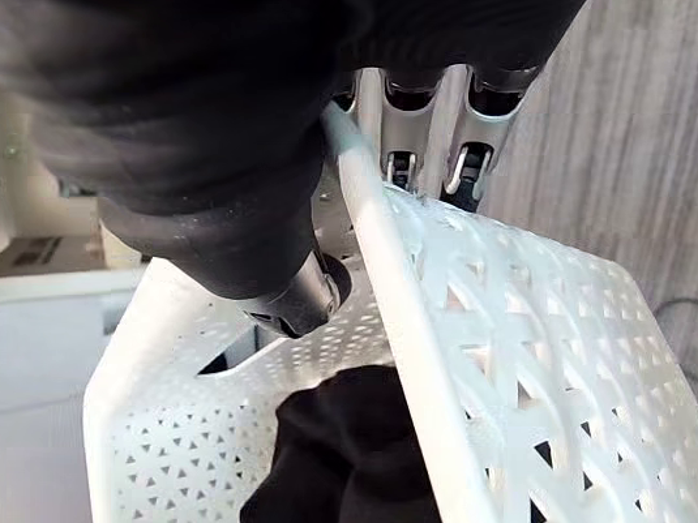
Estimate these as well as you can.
Operator: farther from camera: point 592,163 than point 509,174? Yes or no?
Robot: no
Operator: Report the depth value at point 475,99. Give it in meters.
Robot: 0.123 m
Operator: What's the camera's distance to point 28,99? Give it in meters.
Robot: 0.045 m
